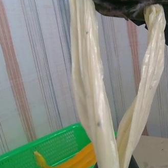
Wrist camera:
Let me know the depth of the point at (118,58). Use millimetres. Seen from the camera, the point at (118,58) lies at a depth of 782 mm.
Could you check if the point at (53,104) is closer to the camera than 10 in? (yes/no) No.
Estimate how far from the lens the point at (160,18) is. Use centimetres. The point at (160,18) has a depth from the camera of 7.5 cm.
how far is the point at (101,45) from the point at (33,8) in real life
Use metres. A string stretched from the point at (33,8) to the point at (101,45) would measure 0.282 m.
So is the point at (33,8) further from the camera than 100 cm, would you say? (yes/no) No.
